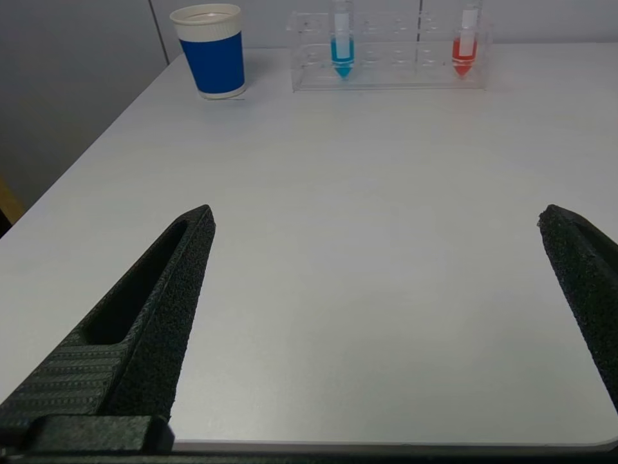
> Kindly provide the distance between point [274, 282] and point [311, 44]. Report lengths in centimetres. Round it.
33 centimeters
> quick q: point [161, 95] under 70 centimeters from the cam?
yes
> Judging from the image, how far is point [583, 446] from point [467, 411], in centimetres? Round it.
5 centimeters
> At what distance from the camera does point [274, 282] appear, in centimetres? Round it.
28 centimeters
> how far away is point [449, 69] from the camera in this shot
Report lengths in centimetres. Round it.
49 centimeters
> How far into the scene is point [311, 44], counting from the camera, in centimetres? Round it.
49 centimeters
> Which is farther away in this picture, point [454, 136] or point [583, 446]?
point [454, 136]
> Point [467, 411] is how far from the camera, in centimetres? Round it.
20 centimeters
